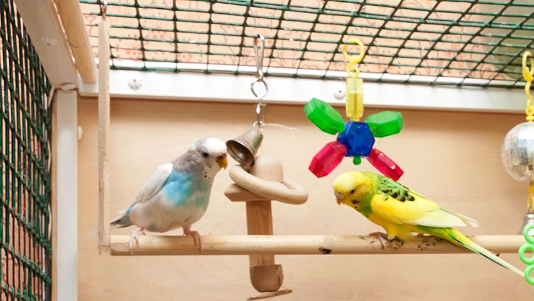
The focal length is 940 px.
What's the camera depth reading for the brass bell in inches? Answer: 35.1 inches
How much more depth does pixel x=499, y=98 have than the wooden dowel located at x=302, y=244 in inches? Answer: 10.3 inches
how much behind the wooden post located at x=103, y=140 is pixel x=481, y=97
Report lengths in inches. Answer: 13.9 inches
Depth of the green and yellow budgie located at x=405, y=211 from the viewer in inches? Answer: 34.2 inches
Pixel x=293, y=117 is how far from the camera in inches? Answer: 42.7 inches
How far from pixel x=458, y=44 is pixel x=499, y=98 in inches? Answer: 3.3 inches
